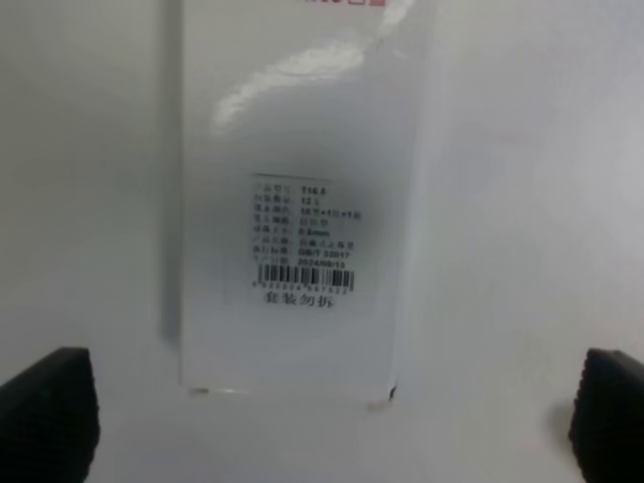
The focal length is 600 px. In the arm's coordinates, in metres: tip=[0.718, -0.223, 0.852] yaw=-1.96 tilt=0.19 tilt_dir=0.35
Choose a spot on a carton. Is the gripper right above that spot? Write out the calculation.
Carton: at (303, 221)
Where the gripper would land: (365, 279)
Offset right in the image ~ -0.020 m
Offset up in the image ~ 0.019 m
Image right, in the arm's axes = (cos(yaw), sin(yaw)) = (cos(-1.96), sin(-1.96)) = (-0.379, -0.925)
Image up, in the arm's axes = (-sin(yaw), cos(yaw)) = (0.925, -0.379)
Move = offset right * image right + offset up * image up = -0.020 * (-0.379, -0.925) + 0.019 * (0.925, -0.379) = (0.025, 0.011) m
Target = tip + move = (0.718, -0.223) + (0.025, 0.011) = (0.743, -0.212) m
Distance to move = sqrt(0.025**2 + 0.011**2) = 0.027 m
Lined up (within 0.02 m)? 0.027 >= 0.02, so no
